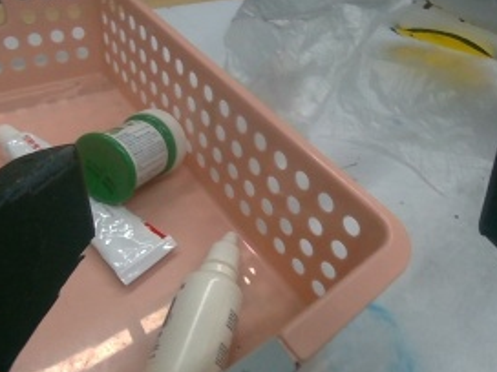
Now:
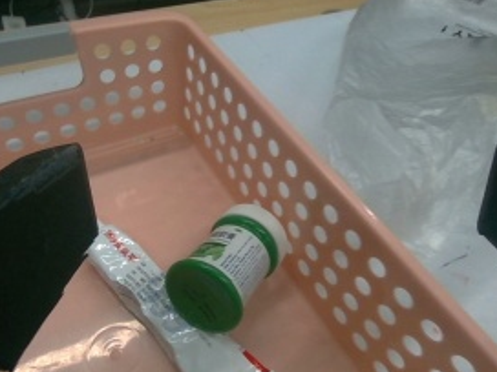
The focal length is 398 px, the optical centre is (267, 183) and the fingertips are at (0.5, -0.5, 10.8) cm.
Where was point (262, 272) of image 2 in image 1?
[158, 154]
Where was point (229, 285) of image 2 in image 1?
[124, 154]
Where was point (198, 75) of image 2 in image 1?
[111, 17]
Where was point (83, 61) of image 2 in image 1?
[3, 0]
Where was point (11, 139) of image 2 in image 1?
out of view
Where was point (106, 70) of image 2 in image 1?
[27, 11]
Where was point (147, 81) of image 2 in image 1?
[67, 26]
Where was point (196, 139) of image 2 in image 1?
[117, 80]
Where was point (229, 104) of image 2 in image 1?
[143, 39]
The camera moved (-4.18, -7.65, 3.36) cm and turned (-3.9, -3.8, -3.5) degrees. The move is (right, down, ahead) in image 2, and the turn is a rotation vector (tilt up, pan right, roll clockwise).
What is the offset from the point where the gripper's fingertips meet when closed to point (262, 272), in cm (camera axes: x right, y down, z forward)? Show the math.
Same point in image 1: (158, 154)
Lens distortion: small
Without the rotation = (158, 154) rotated by (3.9, 3.8, 3.5) degrees = (188, 121)
Disparity in y = 121 − 272 = -151 px
Pixels from centre = 121 − 183 = -62 px
Depth = (focal length × move down − pixels from centre × move ahead) ÷ disparity = (398 × (-7.65) − (-62) × 3.36) ÷ (-151) = (-3044.7 − (-208.32)) ÷ (-151) = -2836.38 ÷ (-151) = 18.8 cm
Right of the camera = (x − centre x) × depth ÷ focal length = (262 − 267) × 18.8 ÷ 398 = -0.2 cm
Down from the camera = (y − centre y) × depth ÷ focal length = (272 − 183) × 18.8 ÷ 398 = 4.2 cm
Offset = (right, down, depth) − fingertips = (-0.2, 4.2, 18.8) − (0.5, -0.5, 10.8) = (-0.7, 4.7, 8.0) cm
Between the fingers? no
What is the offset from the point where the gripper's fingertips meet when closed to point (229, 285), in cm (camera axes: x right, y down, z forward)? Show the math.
Same point in image 1: (124, 154)
Lens distortion: small
Without the rotation = (124, 154) rotated by (3.9, 3.8, 3.5) degrees = (155, 120)
Disparity in y = 120 − 285 = -165 px
Pixels from centre = 120 − 183 = -63 px
Depth = (focal length × move down − pixels from centre × move ahead) ÷ disparity = (398 × (-7.65) − (-63) × 3.36) ÷ (-165) = (-3044.7 − (-211.68)) ÷ (-165) = -2833.02 ÷ (-165) = 17.2 cm
Right of the camera = (x − centre x) × depth ÷ focal length = (229 − 267) × 17.2 ÷ 398 = -1.6 cm
Down from the camera = (y − centre y) × depth ÷ focal length = (285 − 183) × 17.2 ÷ 398 = 4.4 cm
Offset = (right, down, depth) − fingertips = (-1.6, 4.4, 17.2) − (0.5, -0.5, 10.8) = (-2.1, 4.9, 6.4) cm
Between the fingers? no
